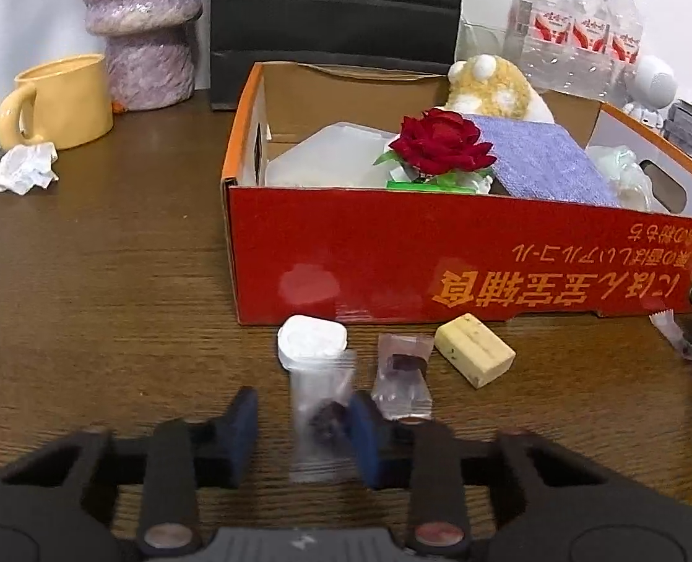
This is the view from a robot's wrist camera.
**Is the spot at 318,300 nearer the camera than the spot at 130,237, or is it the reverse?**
Looks like the spot at 318,300.

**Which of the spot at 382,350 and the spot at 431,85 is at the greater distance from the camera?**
The more distant is the spot at 431,85.

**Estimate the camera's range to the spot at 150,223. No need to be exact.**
Somewhere near 27cm.

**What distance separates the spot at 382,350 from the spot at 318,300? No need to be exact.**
It comes to 3cm.

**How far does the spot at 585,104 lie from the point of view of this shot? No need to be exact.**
Somewhere near 39cm.

